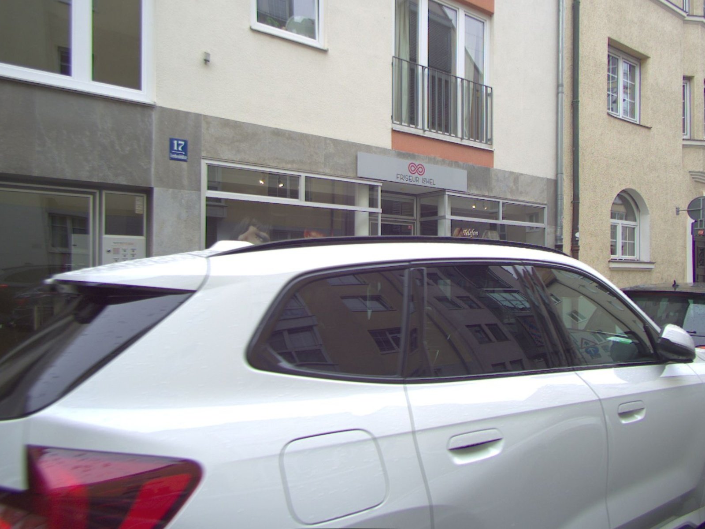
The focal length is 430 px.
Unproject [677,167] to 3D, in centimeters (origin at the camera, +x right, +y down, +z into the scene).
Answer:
(869, -245, 1144)

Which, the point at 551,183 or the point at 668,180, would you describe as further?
the point at 668,180

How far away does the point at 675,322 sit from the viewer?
2.04 metres

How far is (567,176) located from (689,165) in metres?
5.39

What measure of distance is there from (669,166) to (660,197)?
3.12 ft

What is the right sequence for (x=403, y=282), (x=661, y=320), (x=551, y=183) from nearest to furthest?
(x=403, y=282)
(x=661, y=320)
(x=551, y=183)

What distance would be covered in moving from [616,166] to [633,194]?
110cm

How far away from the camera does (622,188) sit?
34.2 feet

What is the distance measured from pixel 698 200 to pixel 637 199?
1762 millimetres

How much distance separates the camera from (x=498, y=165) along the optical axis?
789 centimetres

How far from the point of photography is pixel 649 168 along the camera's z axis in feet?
35.2

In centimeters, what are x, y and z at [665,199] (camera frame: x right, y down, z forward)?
(809, -160, 1106)

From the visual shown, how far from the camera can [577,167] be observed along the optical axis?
9145 millimetres

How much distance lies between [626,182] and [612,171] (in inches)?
24.9

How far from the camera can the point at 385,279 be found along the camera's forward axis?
1479 millimetres

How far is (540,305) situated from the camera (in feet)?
5.82

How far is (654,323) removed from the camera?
224 cm

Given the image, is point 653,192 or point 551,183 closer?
point 551,183

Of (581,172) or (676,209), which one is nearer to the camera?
(581,172)

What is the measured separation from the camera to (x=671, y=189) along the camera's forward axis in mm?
11261

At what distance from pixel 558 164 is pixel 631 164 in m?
3.06

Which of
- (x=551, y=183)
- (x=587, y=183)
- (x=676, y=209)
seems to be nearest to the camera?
(x=551, y=183)

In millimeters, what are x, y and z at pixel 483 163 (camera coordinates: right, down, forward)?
(2400, -1711, 7709)
